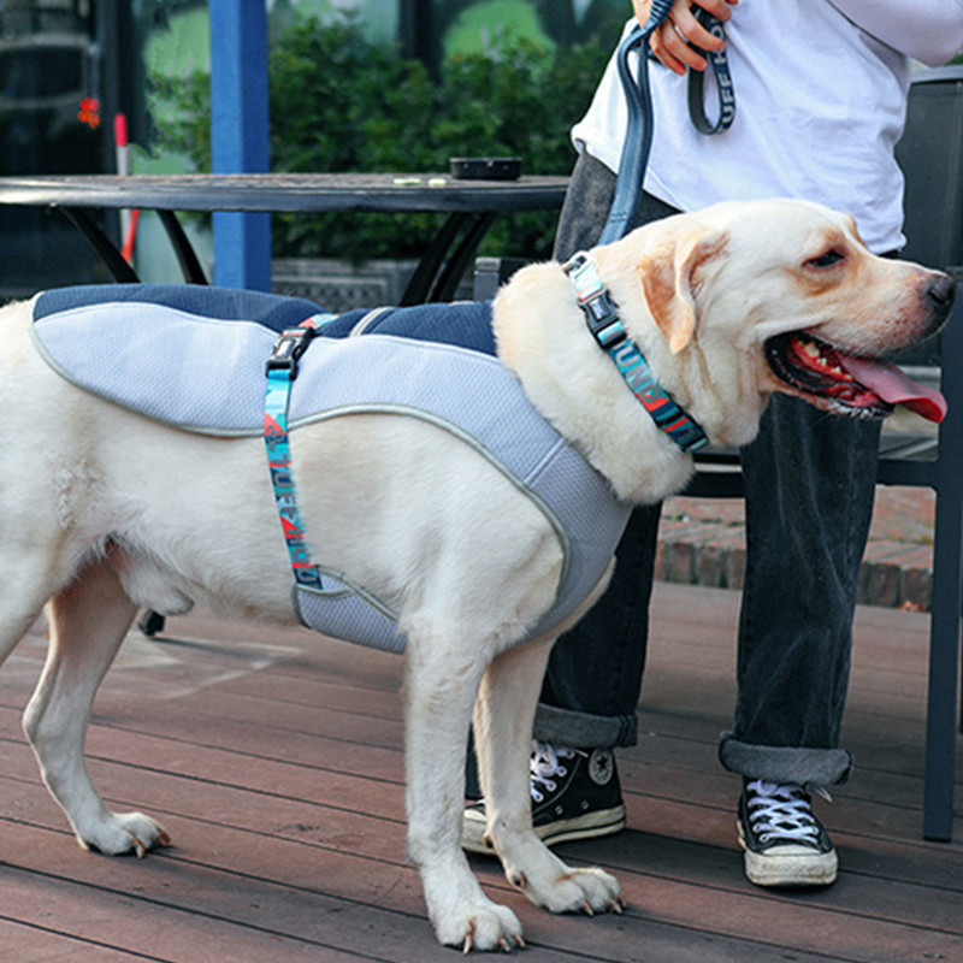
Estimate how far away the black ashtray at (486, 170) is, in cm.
375.8
